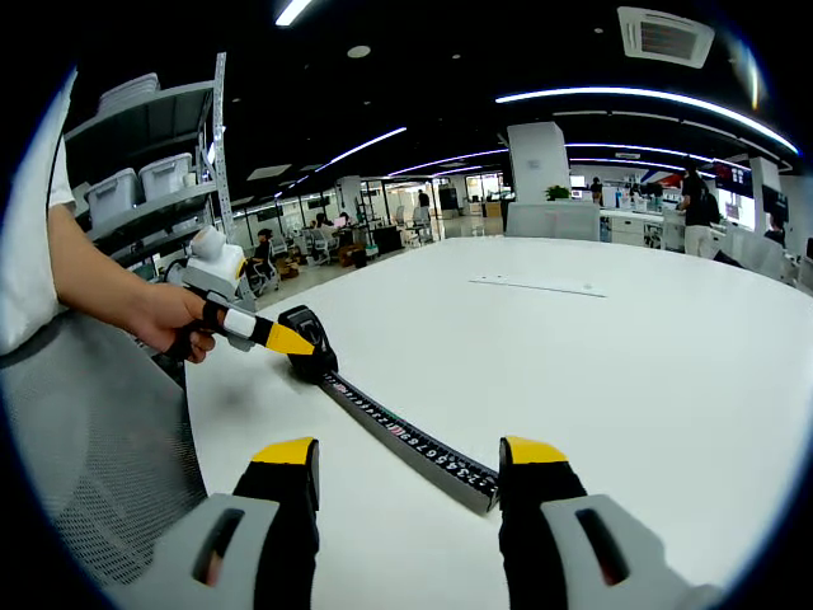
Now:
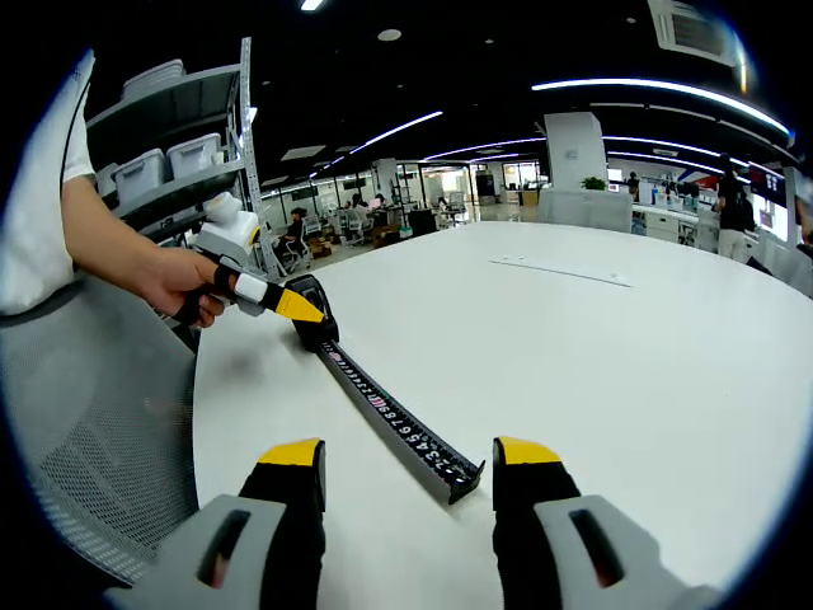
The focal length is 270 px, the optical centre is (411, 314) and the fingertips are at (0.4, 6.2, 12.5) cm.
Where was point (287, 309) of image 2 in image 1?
[277, 343]
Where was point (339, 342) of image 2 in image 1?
[339, 372]
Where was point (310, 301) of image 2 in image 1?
[305, 334]
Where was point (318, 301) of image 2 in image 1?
[317, 333]
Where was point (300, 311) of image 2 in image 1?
[291, 345]
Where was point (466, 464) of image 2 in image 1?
[493, 474]
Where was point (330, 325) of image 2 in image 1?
[329, 357]
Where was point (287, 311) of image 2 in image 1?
[278, 345]
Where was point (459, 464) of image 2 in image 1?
[489, 476]
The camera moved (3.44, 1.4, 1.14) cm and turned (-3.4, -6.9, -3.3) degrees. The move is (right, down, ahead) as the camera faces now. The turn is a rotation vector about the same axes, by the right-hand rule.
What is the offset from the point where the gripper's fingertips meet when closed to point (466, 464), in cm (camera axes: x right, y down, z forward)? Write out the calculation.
Match in image 1: (493, 474)
Lens distortion: too large to triangulate
Estimated depth ≈ 13.5 cm
Right of the camera ≈ 3.2 cm
Down from the camera ≈ 8.6 cm
From the fingertips = (right, down, depth) - fingertips = (3.2, 8.6, 13.5) - (0.4, 6.2, 12.5) = (2.8, 2.4, 1.0) cm
Would closing now pinch that exact spot? no
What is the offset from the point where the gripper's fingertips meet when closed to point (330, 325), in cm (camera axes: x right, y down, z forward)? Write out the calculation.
Match in image 1: (329, 357)
Lens distortion: small
Corrected for the turn = (329, 357) rotated by (3.4, 6.9, 3.3) degrees = (362, 336)
Shift in x = 362 - 330 = 32 px
Pixels from centre = 362 - 411 = -49 px
Depth = (focal length × move right - pixels from centre × move ahead) / shift = (270 × 3.44 - (-49) × 1.14) / 32 = (928.8 - (-55.86)) / 32 = 984.66 / 32 = 30.8 cm
Right of the camera ≈ -9.4 cm
Down from the camera ≈ 1.4 cm
From the fingertips = (right, down, depth) - fingertips = (-9.4, 1.4, 30.8) - (0.4, 6.2, 12.5) = (-9.8, -4.8, 18.3) cm
Would closing now pinch that exact spot? no
